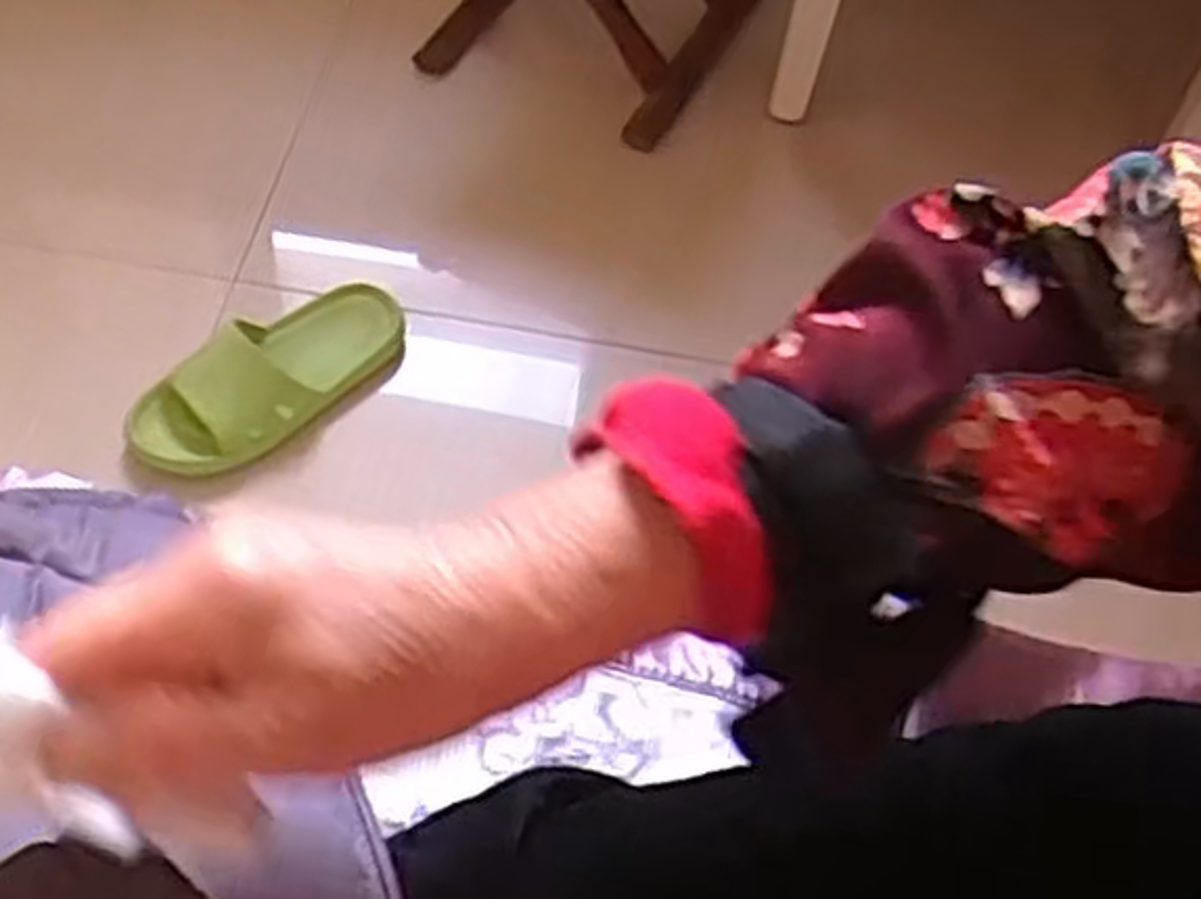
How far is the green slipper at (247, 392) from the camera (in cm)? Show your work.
Opposite edges: (138, 464), (390, 293)
Actual size across the line of sight: about 23.8 cm
Size in pixels = sqrt((390 - 138)^2 + (464 - 293)^2) = 305 px
Focal length: about 1340 px
Distance from the camera = focal length * actual size / size in pixels = 1340 * 23.8 / 305 = 104.6 cm
